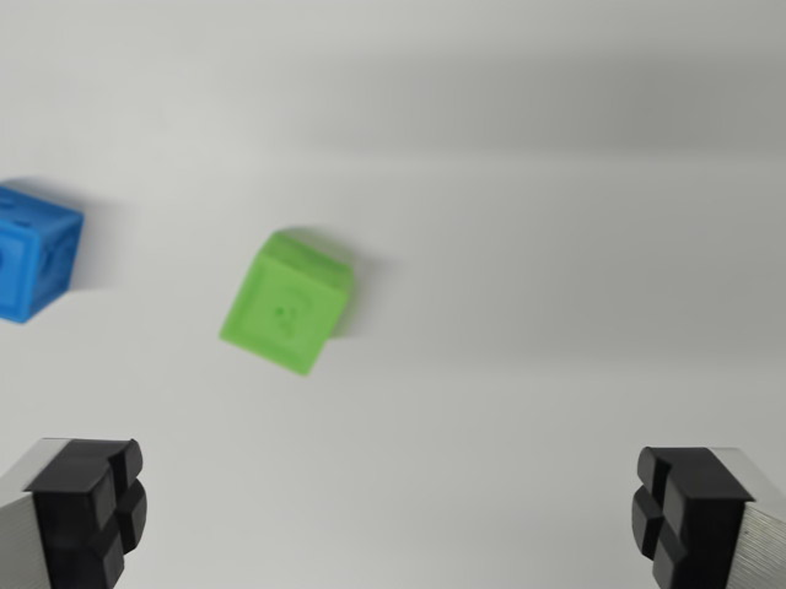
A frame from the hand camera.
open gripper how much for the green cube at column 292, row 295? 5.3 cm
